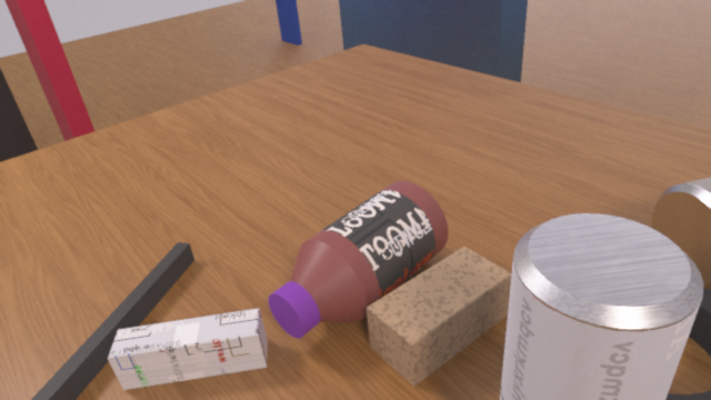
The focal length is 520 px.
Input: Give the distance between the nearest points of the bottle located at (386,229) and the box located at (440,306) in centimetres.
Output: 0.6
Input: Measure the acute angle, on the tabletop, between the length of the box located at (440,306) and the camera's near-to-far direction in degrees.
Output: 55
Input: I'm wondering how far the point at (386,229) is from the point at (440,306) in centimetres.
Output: 5.8
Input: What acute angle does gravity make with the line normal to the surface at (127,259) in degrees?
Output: 0
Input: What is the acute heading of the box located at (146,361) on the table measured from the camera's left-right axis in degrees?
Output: 7
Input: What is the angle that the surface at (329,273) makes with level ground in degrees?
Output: 45
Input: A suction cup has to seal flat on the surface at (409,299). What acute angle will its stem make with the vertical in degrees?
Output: 0
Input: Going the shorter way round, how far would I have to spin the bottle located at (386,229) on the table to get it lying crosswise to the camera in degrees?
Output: 47
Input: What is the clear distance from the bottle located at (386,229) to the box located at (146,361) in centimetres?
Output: 0.6
